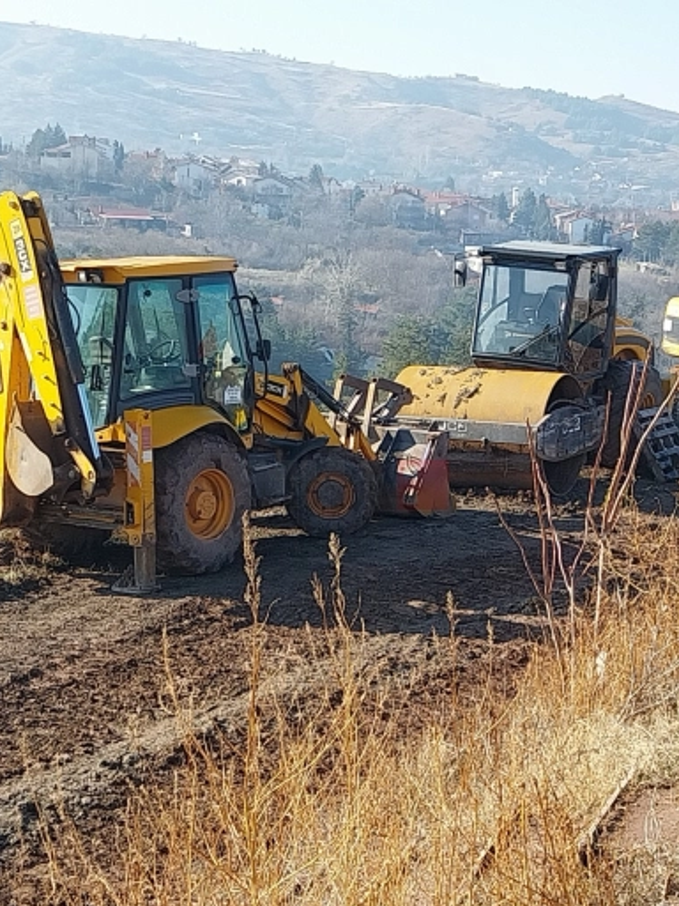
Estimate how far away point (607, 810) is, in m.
5.439
